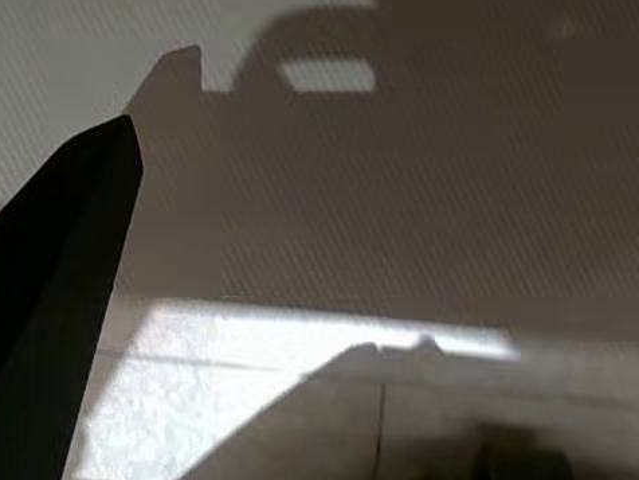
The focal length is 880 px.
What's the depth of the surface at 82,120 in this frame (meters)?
0.188 m from the camera.

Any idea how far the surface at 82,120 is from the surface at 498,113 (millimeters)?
They're about 89 mm apart.

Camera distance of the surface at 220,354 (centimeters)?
Maybe 65.2 cm.

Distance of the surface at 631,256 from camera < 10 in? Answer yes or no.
yes

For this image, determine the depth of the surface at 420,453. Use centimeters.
65.8 cm, roughly.

